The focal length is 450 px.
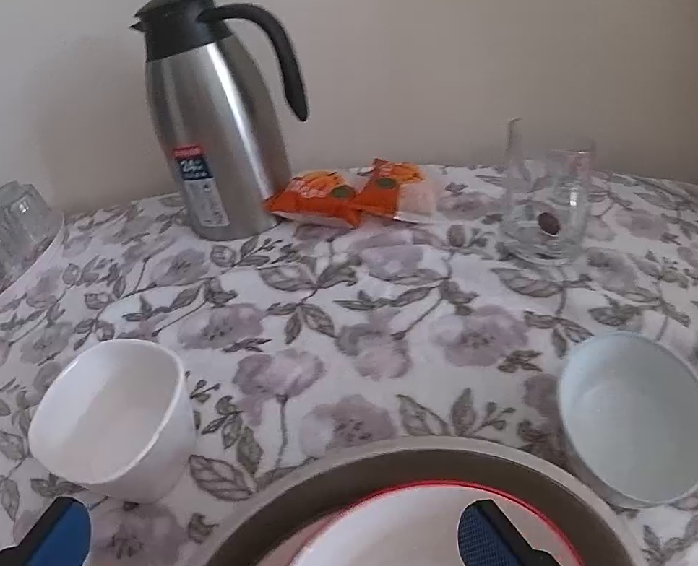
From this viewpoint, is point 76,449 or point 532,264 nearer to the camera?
point 76,449

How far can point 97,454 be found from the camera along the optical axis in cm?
27.6

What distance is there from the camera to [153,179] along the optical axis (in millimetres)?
599

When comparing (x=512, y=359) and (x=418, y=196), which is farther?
(x=418, y=196)

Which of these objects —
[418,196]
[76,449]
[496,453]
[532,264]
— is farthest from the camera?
[418,196]

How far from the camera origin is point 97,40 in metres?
0.464

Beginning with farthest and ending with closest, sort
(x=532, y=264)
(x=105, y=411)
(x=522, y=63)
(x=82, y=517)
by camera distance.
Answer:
1. (x=522, y=63)
2. (x=532, y=264)
3. (x=105, y=411)
4. (x=82, y=517)

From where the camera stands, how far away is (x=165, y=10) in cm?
33.1

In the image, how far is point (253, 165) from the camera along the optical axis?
0.434 metres

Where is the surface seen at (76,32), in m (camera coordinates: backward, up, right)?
(-0.452, 0.367, -0.338)

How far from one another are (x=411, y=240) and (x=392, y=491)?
30.3 cm

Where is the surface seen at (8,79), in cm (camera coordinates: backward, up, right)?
(-47.7, 34.5, -48.1)

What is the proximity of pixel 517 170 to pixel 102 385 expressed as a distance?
37.8 cm

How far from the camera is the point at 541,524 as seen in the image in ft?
0.432

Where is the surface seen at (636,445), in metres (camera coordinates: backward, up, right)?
(-0.230, -0.090, 0.191)

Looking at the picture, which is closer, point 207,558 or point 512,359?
point 207,558

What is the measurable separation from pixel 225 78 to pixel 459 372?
13.10 inches

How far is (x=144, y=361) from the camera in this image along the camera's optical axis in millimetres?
284

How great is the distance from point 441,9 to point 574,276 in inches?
13.13

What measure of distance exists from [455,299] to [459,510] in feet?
0.754

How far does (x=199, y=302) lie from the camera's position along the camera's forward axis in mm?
396

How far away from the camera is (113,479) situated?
198mm

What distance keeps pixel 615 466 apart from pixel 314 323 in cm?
24.9
